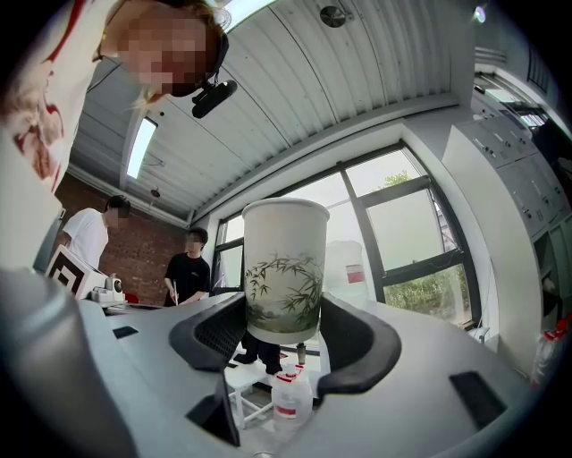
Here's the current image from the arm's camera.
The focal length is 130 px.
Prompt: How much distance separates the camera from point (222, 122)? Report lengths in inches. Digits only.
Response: 55.0

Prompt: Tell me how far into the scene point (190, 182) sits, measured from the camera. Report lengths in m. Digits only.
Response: 2.204

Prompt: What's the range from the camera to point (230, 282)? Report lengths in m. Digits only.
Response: 2.144

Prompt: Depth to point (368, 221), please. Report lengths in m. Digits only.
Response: 1.276

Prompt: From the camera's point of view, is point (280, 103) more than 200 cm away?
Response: No.

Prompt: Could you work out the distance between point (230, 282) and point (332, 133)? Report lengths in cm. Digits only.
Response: 274.5

